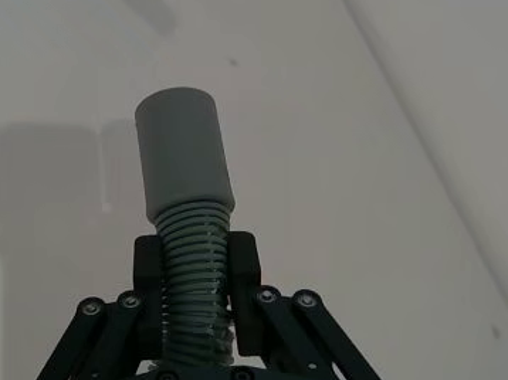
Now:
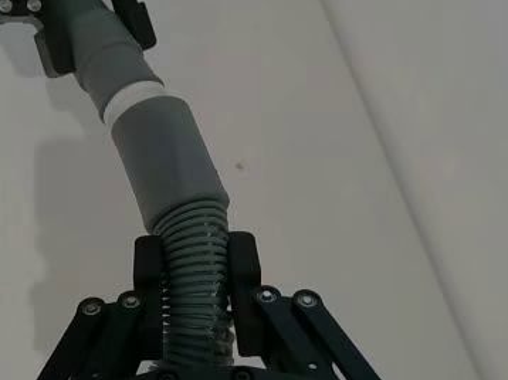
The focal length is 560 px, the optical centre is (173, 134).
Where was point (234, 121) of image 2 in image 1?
[231, 15]
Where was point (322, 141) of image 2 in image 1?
[318, 33]
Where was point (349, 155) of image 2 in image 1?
[345, 46]
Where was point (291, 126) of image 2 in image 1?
[286, 20]
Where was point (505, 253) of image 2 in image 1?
[505, 124]
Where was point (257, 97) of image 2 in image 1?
out of view
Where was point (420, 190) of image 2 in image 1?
[415, 77]
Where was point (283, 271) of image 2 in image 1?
[296, 155]
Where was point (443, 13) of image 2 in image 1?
out of view
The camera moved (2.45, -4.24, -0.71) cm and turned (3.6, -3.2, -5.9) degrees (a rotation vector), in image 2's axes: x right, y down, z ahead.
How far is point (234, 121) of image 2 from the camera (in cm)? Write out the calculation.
Match in image 1: (231, 15)
Lens distortion: small
Corrected for the turn = (231, 15) rotated by (-3.6, 3.2, 5.9) degrees = (272, 59)
Disparity in y = 59 - 121 = -62 px
Pixels from centre = 59 - 134 = -75 px
Depth = (focal length × move down - pixels from centre × move ahead) / disparity = (560 × (-4.24) - (-75) × (-0.71)) / (-62) = (-2374.4 - 53.25) / (-62) = -2427.65 / (-62) = 39.2 cm
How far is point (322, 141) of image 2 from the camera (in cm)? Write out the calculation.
Match in image 1: (318, 33)
Lens distortion: small
Corrected for the turn = (318, 33) rotated by (-3.6, 3.2, 5.9) degrees = (358, 85)
Disparity in y = 85 - 141 = -56 px
Pixels from centre = 85 - 134 = -49 px
Depth = (focal length × move down - pixels from centre × move ahead) / disparity = (560 × (-4.24) - (-49) × (-0.71)) / (-56) = (-2374.4 - 34.79) / (-56) = -2409.19 / (-56) = 43.0 cm
